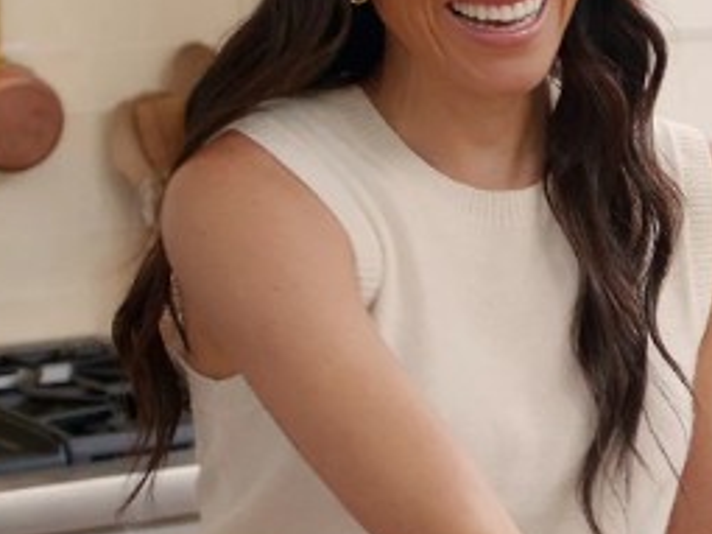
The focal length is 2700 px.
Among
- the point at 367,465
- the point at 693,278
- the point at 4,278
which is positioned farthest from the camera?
the point at 4,278

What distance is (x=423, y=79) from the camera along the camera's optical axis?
1998mm

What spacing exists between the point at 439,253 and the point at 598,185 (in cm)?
15

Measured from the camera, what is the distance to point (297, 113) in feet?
6.48

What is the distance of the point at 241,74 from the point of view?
201cm

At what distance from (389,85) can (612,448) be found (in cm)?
32

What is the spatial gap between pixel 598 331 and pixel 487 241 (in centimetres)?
10

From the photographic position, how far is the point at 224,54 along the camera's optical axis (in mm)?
2027

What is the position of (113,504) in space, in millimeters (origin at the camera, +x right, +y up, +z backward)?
(-251, -247, -2844)

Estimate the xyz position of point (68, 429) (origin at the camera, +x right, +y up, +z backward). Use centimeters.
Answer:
(-31, -18, -296)

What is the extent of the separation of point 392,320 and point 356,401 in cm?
21

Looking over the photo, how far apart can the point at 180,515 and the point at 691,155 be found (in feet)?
3.25

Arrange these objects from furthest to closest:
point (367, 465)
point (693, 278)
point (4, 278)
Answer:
point (4, 278)
point (693, 278)
point (367, 465)

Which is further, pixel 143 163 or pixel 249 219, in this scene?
pixel 143 163

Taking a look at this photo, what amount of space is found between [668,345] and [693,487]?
137 millimetres

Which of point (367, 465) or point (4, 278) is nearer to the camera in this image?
point (367, 465)

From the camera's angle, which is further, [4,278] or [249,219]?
[4,278]

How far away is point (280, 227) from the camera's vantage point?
6.14 feet

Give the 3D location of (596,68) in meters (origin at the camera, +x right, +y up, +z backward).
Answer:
(0.18, 0.15, -2.05)

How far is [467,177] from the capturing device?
78.7 inches

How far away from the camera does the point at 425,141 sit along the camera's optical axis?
2.00 meters

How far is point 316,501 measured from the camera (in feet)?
6.35

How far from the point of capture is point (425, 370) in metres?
1.94
